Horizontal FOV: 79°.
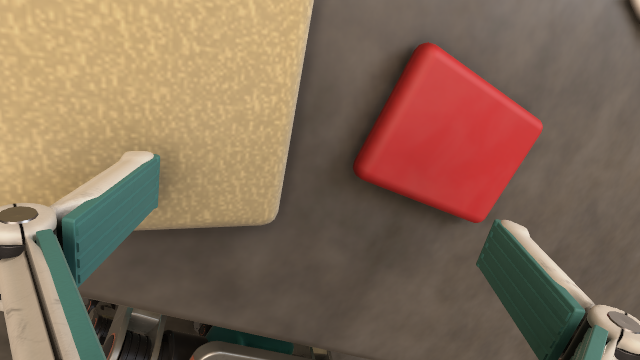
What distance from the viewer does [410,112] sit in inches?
9.01

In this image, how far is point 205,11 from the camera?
0.163 metres

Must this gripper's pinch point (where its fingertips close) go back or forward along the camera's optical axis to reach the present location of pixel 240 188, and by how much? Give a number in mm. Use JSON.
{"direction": "forward", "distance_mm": 32}

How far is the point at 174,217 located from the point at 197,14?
9.6 centimetres

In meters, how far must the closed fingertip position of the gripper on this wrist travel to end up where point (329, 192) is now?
0.081

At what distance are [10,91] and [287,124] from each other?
11.3 centimetres

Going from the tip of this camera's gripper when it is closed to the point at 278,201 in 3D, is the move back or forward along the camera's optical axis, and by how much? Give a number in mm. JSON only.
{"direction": "forward", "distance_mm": 49}

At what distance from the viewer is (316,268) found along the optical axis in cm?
27.6

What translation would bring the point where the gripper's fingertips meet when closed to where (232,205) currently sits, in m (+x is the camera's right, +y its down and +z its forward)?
(-0.049, 0.000, 0.035)

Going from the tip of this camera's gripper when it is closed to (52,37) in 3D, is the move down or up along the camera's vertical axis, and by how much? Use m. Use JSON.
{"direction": "up", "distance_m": 0.067}

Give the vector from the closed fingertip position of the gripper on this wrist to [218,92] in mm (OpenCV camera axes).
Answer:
(-49, -54, 7)

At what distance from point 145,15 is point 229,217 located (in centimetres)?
10.3

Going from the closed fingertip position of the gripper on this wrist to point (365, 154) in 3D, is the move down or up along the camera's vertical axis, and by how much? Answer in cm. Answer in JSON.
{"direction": "up", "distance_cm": 2.9}

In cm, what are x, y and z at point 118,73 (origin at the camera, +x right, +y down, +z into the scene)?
(-8.2, -4.4, 16.0)

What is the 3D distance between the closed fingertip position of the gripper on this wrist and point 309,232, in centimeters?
9.1

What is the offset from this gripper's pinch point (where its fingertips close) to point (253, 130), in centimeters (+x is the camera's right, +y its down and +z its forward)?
(-3.6, -3.8, 2.2)

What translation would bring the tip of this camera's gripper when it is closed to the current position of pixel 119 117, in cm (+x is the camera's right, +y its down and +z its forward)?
(-8.8, -4.0, -0.4)

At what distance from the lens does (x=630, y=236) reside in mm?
445

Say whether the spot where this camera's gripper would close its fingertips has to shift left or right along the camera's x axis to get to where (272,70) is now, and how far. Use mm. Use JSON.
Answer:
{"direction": "left", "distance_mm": 25}

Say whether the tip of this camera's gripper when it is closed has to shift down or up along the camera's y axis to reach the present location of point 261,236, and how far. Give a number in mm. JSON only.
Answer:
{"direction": "down", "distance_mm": 22}
